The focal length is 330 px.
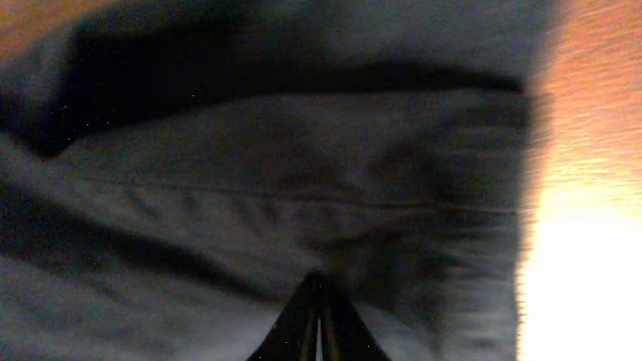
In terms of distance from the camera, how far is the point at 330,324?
69 mm

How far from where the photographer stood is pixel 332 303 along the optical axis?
0.253 feet

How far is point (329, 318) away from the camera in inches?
2.83

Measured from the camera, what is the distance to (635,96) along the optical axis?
0.074 metres

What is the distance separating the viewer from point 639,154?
0.076 metres
